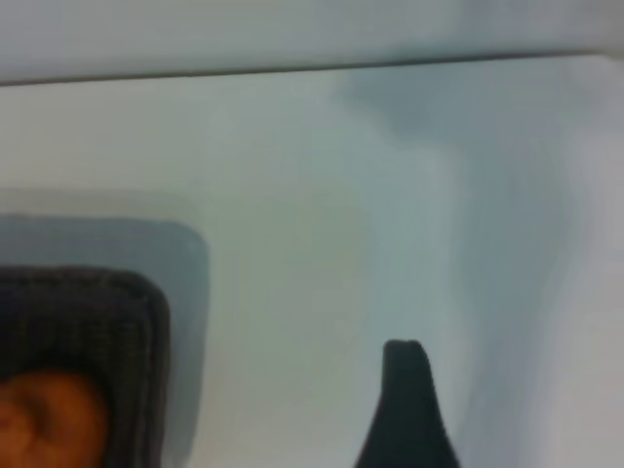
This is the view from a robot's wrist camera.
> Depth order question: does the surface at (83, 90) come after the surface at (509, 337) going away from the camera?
Yep
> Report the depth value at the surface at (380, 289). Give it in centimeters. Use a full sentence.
In camera coordinates, the surface at (380, 289) has a depth of 39.5 centimeters.
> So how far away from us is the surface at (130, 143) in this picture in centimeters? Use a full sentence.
From the lens, the surface at (130, 143) is about 44.0 centimeters away.
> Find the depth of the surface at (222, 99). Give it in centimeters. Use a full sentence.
Judging by eye, the surface at (222, 99) is 44.2 centimeters from the camera.
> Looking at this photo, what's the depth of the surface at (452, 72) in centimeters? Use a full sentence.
The camera is separated from the surface at (452, 72) by 43.2 centimeters.
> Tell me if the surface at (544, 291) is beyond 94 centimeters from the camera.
Nope
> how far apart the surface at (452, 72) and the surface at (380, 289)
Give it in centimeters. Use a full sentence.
The estimated distance from the surface at (380, 289) to the surface at (452, 72) is 19.7 centimeters.
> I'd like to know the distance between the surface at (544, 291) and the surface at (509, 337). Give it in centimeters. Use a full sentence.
From the surface at (544, 291) to the surface at (509, 337) it is 4.6 centimeters.
